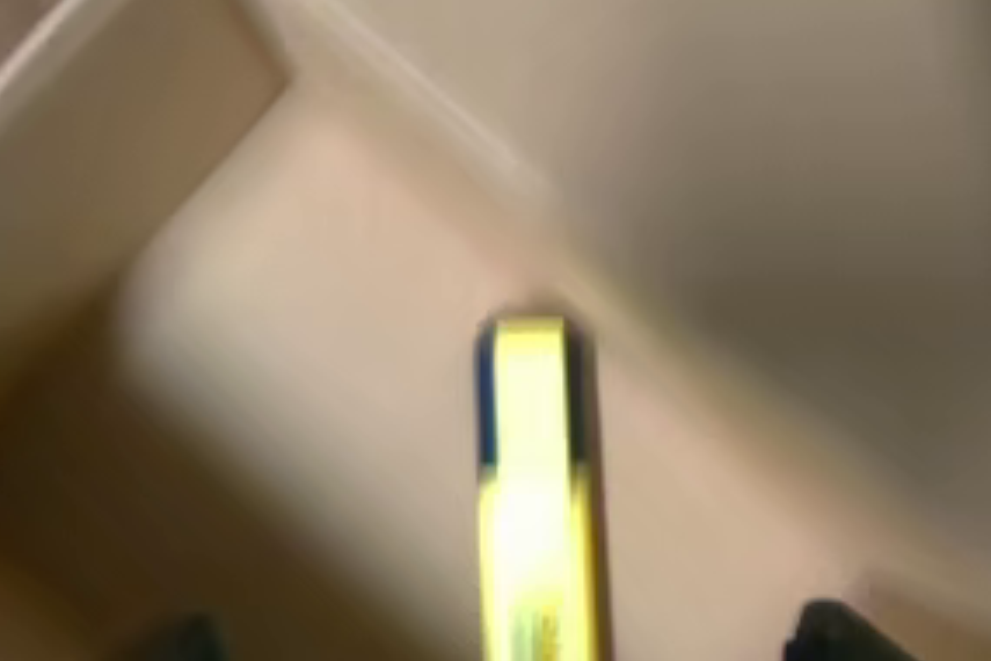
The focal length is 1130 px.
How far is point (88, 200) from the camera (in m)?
0.22
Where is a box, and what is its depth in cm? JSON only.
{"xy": [721, 1], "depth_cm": 17.8}
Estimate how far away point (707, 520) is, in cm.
26.2
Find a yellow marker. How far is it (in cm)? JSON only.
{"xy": [533, 422], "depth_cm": 25.1}
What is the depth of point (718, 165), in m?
0.17
